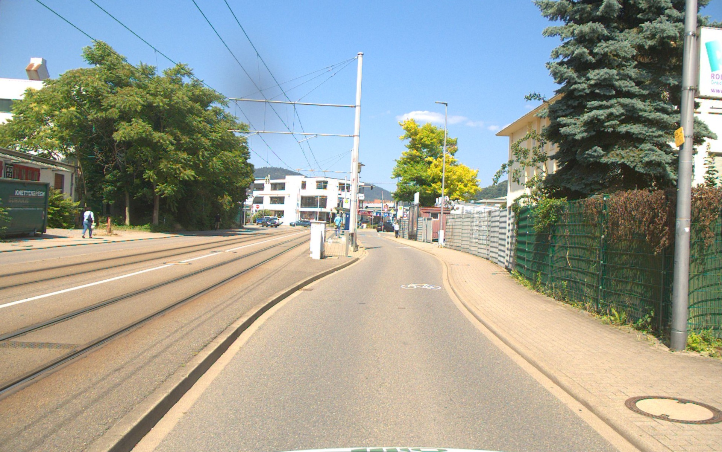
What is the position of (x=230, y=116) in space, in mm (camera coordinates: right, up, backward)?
(-10524, 7755, -46785)

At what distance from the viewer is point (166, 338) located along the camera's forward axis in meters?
6.89

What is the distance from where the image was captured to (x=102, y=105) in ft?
135

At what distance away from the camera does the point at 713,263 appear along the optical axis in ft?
25.3

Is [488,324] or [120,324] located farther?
[488,324]

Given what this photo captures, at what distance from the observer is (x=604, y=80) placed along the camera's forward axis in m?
14.3

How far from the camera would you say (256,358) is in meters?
6.71

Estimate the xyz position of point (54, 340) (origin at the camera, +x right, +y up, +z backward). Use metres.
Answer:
(-3.36, -1.21, -6.52)

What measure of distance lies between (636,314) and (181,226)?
4681 cm

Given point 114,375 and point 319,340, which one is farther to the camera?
point 319,340

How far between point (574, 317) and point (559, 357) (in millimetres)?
3225

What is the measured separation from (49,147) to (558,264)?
39063mm

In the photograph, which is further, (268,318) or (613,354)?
(268,318)

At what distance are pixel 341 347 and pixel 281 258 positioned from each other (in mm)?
14484

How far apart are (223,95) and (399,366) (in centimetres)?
4285

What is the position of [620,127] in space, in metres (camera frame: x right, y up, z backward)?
(6.12, 2.17, -14.64)

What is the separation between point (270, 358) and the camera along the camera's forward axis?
267 inches

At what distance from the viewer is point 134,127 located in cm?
4033

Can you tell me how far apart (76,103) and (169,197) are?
9.95m

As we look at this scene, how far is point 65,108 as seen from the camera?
135ft

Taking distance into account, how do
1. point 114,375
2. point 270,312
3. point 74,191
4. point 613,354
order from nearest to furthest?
1. point 114,375
2. point 613,354
3. point 270,312
4. point 74,191

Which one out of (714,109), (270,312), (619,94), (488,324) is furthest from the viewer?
(714,109)

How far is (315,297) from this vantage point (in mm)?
12323
